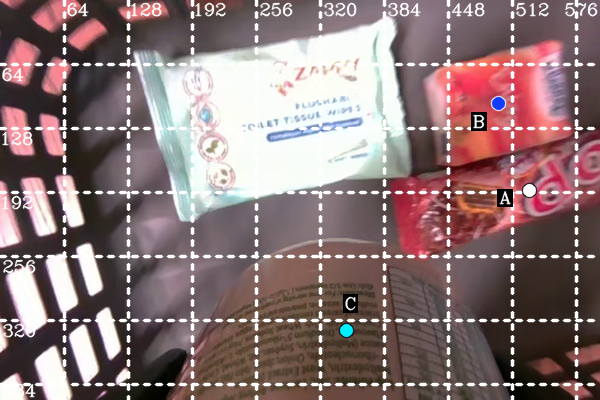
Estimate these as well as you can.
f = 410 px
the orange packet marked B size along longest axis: 74 mm.
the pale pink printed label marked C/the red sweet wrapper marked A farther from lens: The red sweet wrapper.
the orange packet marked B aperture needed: 52 mm.
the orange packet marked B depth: 216 mm.
